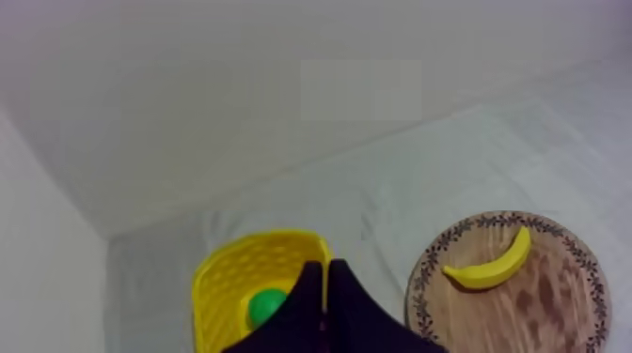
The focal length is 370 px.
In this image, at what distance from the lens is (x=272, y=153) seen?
67.9cm

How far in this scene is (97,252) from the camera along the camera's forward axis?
59.9 centimetres

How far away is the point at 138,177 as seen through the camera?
627 millimetres

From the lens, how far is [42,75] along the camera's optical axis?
1.544 feet

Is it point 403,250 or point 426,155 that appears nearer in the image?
point 403,250

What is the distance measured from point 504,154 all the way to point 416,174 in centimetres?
18.4

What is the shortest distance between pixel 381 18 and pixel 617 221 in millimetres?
543

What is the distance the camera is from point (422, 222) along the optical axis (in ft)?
1.905

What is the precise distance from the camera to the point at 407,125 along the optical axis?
2.372ft

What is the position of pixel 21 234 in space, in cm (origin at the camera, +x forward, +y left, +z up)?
(41.2, 44.5, -8.2)

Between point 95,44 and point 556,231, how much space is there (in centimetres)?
80.0

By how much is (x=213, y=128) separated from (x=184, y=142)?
0.060 metres

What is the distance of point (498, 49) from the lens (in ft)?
2.190

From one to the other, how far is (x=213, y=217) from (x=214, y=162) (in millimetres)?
116

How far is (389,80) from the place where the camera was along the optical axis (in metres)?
0.646

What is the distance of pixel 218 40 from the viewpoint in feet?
1.770

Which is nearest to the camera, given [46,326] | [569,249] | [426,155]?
[46,326]

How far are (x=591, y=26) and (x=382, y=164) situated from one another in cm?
70.5

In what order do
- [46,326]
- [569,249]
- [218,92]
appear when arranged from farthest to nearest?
[218,92] > [569,249] > [46,326]

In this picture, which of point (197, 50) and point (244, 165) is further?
point (244, 165)

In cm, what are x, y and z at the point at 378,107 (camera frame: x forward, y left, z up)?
(67.7, -12.0, 13.9)

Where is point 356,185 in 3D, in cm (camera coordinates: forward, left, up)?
(67.0, -7.6, -1.0)

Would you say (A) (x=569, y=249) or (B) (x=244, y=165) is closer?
(A) (x=569, y=249)
